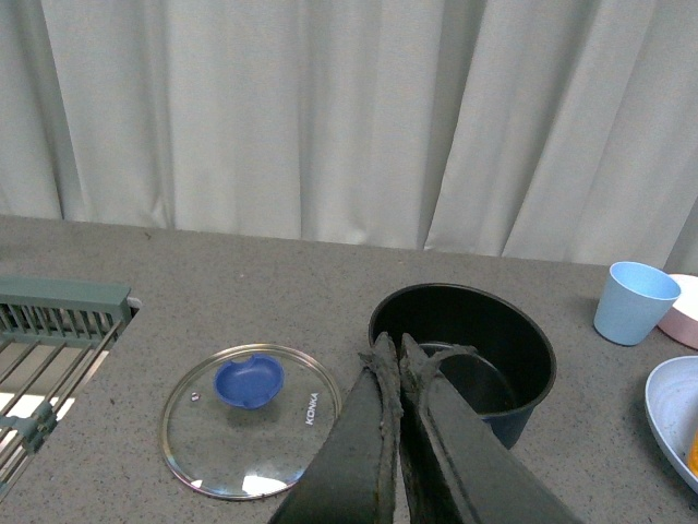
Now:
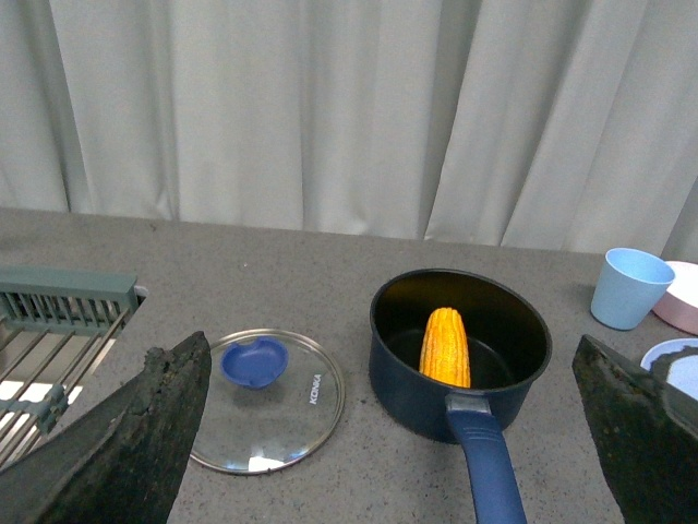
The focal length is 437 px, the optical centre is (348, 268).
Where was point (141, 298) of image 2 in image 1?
[134, 310]
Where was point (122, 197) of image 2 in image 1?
[117, 204]
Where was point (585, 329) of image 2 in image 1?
[588, 344]
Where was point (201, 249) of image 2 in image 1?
[196, 258]
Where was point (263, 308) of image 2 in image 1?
[259, 321]
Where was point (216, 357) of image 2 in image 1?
[210, 373]
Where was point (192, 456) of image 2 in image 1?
[183, 481]
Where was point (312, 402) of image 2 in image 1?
[308, 422]
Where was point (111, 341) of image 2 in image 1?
[104, 353]
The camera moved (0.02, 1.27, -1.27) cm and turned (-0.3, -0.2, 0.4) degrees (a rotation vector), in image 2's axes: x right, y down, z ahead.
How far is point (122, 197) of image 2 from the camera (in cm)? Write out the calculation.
Match in image 1: (117, 204)
Lens distortion: small
Without the rotation = (117, 204) rotated by (0.3, 0.2, -0.4) degrees = (118, 203)
Shift in y = 203 - 197 = 6 px, too small to triangulate
Estimated depth ~ 69.6 cm
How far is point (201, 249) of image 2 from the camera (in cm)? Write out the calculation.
Match in image 1: (196, 258)
Lens distortion: small
Without the rotation = (196, 258) rotated by (0.3, 0.2, -0.4) degrees = (198, 257)
Shift in y = 257 - 249 = 8 px, too small to triangulate
Estimated depth ~ 64.8 cm
